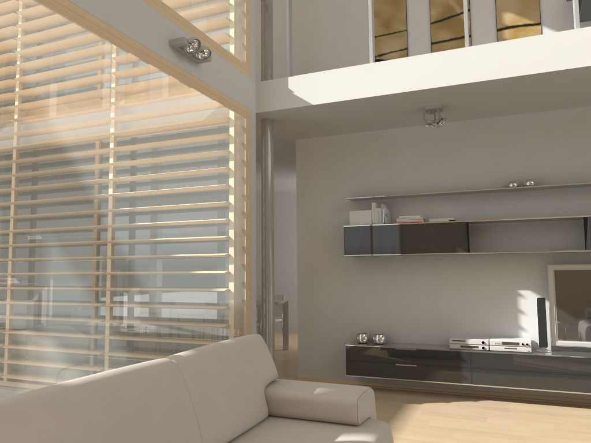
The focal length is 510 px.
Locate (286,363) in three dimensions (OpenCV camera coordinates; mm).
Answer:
(-117, 1849, 6678)

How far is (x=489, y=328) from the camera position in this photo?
4923 mm

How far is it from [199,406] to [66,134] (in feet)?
5.25

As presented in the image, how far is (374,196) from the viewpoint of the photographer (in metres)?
5.26

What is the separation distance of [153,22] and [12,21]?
1.14 meters

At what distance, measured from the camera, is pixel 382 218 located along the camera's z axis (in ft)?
16.9

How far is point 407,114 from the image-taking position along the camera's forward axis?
4946 mm

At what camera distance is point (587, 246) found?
454 cm

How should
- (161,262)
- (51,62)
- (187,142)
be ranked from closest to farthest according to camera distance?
(51,62)
(161,262)
(187,142)

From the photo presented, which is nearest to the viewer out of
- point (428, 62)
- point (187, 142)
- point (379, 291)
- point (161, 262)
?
point (161, 262)

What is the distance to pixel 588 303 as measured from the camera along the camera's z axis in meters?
4.54

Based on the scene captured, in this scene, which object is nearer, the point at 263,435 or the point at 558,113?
the point at 263,435

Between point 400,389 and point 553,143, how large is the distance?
9.24 feet

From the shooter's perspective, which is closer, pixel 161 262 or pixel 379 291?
pixel 161 262

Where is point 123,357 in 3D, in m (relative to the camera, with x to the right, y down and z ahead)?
(-1.03, 0.82, 3.07)

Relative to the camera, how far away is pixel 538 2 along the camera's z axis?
498cm

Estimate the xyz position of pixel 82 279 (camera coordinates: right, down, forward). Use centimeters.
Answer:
(-117, 32, 281)

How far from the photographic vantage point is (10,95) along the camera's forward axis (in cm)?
245

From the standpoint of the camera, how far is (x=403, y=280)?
528 cm

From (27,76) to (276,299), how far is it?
19.9ft

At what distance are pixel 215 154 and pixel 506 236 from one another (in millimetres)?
2875

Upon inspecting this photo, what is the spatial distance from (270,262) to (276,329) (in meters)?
5.30

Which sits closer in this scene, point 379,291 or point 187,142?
point 187,142
